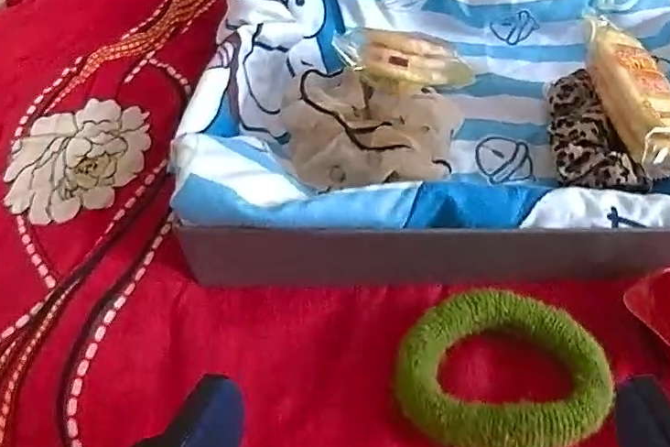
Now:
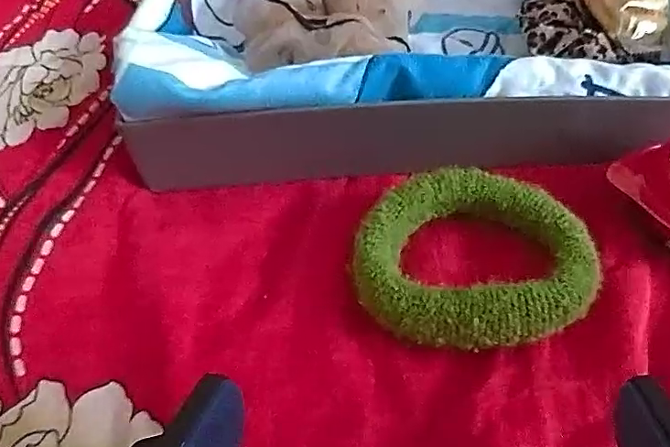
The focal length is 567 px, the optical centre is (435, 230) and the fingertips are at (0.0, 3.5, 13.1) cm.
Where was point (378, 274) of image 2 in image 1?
[421, 391]
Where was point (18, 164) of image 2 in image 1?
[66, 243]
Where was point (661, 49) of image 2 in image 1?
out of view
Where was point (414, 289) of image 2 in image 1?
[453, 406]
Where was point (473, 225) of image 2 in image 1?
[502, 343]
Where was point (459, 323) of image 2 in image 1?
[491, 437]
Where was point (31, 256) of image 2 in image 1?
[85, 341]
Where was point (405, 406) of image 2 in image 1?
out of view
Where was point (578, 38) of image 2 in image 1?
[603, 160]
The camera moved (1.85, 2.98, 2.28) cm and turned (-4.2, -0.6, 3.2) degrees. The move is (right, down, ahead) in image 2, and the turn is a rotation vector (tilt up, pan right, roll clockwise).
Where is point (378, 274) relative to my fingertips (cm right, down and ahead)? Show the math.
In image 1: (421, 391)
Lens distortion: too large to triangulate
Depth: about 18.3 cm
Right of the camera = (x - centre x) * depth / focal length = (378 - 435) * 18.3 / 567 = -1.8 cm
Down from the camera = (y - centre y) * depth / focal length = (274 - 230) * 18.3 / 567 = 1.4 cm
From the fingertips = (right, down, depth) - fingertips = (-1.8, 1.4, 18.3) - (0.0, 3.5, 13.1) = (-1.8, -2.1, 5.2) cm
Between the fingers? no
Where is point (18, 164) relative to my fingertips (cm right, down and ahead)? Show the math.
In image 1: (66, 243)
Lens distortion: too large to triangulate
Depth: about 20.7 cm
Right of the camera: about -19.1 cm
Down from the camera: about -3.0 cm
From the fingertips = (right, down, depth) - fingertips = (-19.1, -3.0, 20.7) - (0.0, 3.5, 13.1) = (-19.1, -6.5, 7.6) cm
Between the fingers? no
